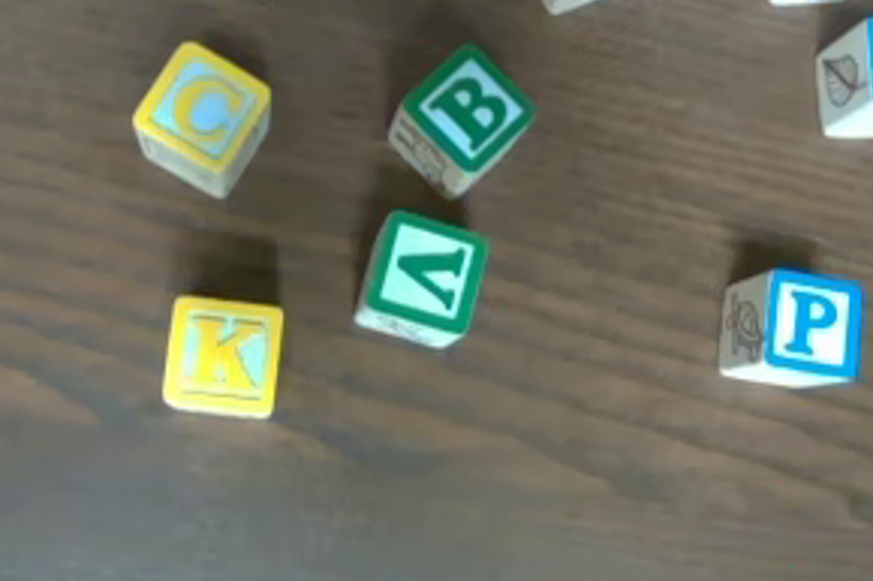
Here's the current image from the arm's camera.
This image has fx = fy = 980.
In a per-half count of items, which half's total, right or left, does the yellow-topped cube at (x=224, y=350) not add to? Right
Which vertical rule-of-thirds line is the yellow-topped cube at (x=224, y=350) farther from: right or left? Right
